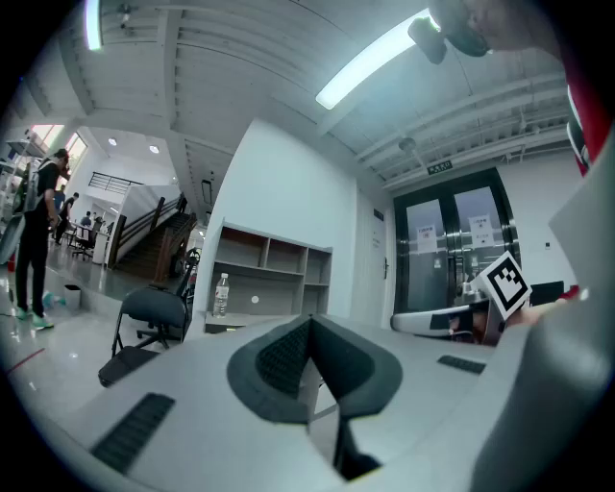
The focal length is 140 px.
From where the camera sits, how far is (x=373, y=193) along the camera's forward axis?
2089 mm

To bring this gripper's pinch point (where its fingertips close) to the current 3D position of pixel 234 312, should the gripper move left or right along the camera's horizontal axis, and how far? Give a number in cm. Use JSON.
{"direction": "left", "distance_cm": 50.8}

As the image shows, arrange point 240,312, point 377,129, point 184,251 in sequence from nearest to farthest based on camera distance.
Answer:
point 240,312 < point 377,129 < point 184,251

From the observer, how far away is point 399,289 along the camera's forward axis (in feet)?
7.05

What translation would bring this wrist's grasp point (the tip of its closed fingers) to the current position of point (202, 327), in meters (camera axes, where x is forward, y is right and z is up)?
(0.424, -0.503, -0.333)

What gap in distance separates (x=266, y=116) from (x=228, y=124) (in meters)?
0.79

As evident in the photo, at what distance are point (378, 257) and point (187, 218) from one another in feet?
19.34

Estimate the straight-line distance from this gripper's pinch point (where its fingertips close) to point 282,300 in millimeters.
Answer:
1058

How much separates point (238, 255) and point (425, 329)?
1.01 meters

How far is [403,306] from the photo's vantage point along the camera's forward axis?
206.1cm

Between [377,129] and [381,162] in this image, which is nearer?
[377,129]

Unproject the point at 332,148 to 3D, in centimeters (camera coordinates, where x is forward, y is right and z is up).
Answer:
(163.2, 30.2, 122.9)

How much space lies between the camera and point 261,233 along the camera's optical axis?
0.91m

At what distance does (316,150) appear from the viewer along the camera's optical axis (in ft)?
4.82

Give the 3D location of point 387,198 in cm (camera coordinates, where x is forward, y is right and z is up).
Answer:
(239.7, 145.8, 85.3)

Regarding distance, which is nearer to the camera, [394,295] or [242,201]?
[242,201]

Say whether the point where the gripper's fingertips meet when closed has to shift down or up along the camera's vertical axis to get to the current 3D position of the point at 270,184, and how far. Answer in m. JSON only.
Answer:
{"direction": "up", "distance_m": 0.542}

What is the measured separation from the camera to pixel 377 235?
2.00 metres

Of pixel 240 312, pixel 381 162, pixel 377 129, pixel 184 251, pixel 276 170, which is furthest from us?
pixel 184 251

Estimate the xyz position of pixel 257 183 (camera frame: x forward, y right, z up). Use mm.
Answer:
(1049, -401, 485)

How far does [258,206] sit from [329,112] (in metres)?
1.44

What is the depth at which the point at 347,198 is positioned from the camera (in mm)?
1645

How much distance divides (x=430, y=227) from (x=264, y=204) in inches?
99.38

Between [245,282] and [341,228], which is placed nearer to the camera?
[245,282]

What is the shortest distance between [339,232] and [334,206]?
28.4 cm

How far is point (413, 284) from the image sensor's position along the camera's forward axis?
2.02 metres

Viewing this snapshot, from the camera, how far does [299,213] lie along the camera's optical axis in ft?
4.06
